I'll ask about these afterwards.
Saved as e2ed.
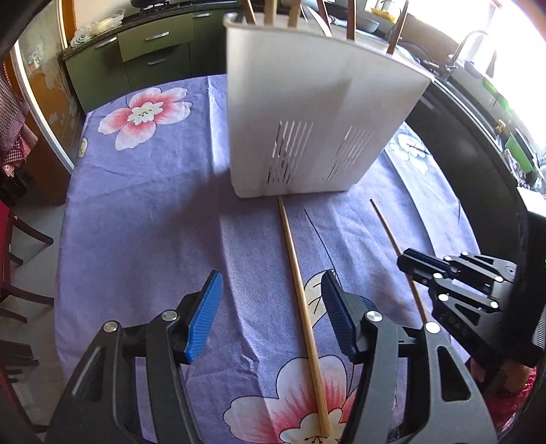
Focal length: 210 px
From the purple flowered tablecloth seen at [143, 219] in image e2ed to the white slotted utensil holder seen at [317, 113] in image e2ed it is 18 cm.
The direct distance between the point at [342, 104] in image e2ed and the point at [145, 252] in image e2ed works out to 20 cm.
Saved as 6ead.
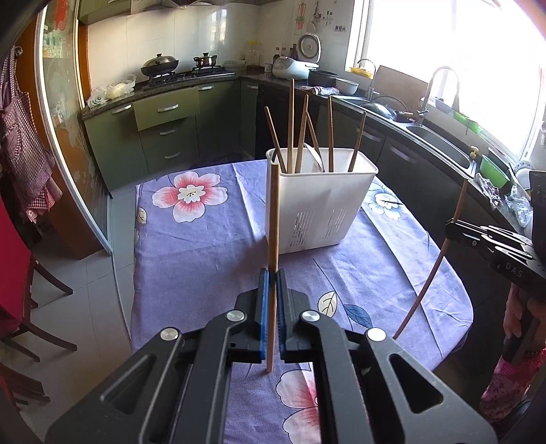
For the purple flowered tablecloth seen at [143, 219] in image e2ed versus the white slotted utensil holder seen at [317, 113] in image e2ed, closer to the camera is the white slotted utensil holder.
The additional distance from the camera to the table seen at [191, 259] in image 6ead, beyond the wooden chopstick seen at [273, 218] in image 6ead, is 20 cm.
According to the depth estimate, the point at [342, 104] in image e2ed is 11 cm from the camera.
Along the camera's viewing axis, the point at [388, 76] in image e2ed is 9 cm out.
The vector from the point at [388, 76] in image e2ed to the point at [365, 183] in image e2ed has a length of 16 cm.
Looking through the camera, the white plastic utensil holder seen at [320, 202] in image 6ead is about 26 cm away.
